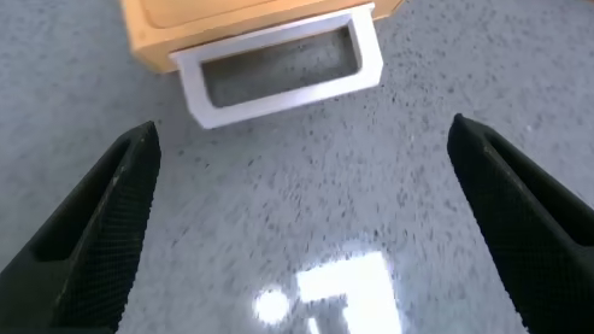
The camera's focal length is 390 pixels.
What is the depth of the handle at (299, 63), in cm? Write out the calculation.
Actual size ≈ 14.5 cm
Opposite edges: (184, 92), (377, 44)
Size in pixels = √((377 − 184)² + (92 − 44)²) = 199 px
Distance from the camera = focal length × actual size ÷ size in pixels = 390 × 14.5 ÷ 199 = 28.4 cm
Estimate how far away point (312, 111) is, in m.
0.326
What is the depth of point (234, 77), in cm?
32.5
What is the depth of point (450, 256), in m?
0.323
